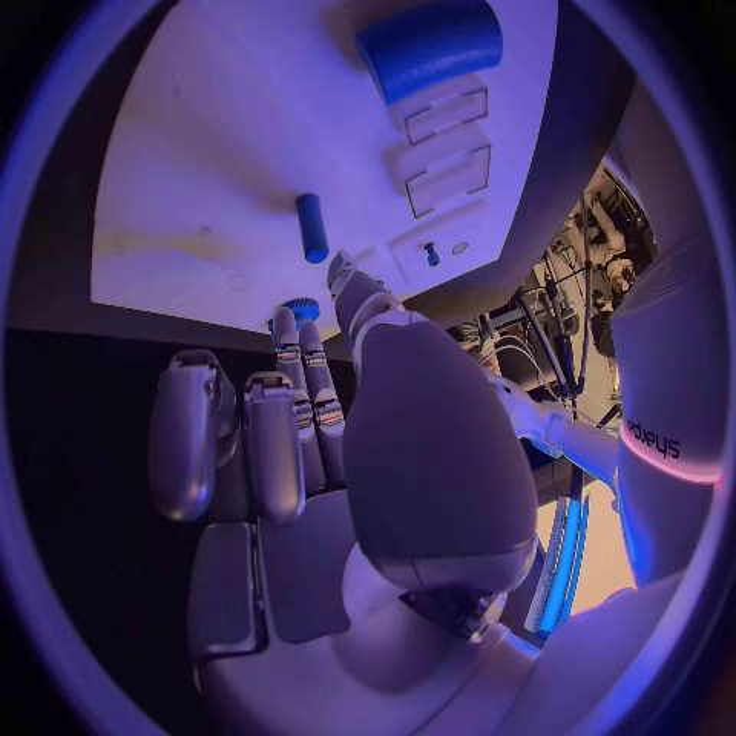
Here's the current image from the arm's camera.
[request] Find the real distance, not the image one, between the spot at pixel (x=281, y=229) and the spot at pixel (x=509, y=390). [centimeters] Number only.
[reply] 44.7
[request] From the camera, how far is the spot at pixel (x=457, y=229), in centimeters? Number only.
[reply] 19.8
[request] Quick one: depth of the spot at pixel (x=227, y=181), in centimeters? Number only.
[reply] 9.3
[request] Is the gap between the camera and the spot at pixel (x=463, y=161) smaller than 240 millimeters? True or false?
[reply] True
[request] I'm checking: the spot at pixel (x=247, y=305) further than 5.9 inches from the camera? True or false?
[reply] True
